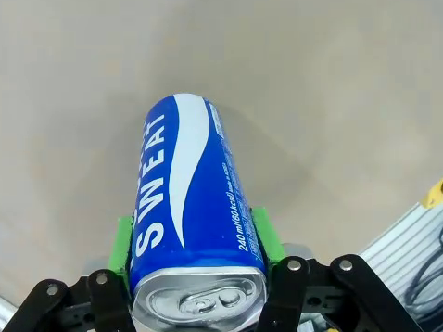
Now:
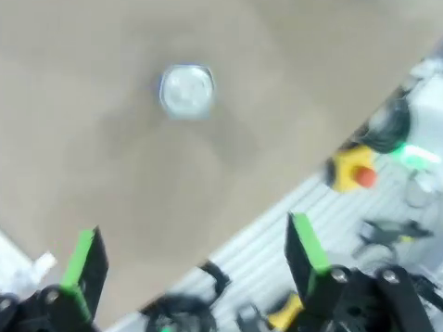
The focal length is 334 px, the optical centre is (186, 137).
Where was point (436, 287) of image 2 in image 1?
out of view
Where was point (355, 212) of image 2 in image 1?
[436, 215]
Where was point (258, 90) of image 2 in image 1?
[327, 116]
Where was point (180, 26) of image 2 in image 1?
[177, 18]
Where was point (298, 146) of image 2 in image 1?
[384, 190]
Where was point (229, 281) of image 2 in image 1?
hidden
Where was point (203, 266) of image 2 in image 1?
hidden
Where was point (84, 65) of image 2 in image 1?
[30, 107]
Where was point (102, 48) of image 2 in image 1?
[50, 77]
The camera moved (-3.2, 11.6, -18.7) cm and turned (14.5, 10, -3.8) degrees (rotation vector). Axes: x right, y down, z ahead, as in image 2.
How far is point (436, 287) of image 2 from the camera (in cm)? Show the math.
Match in image 1: out of view, so can't triangulate
Depth ≈ 60.9 cm
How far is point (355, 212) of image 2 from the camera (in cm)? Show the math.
Match in image 1: (436, 215)
Lens distortion: too large to triangulate
Depth ≈ 66.0 cm
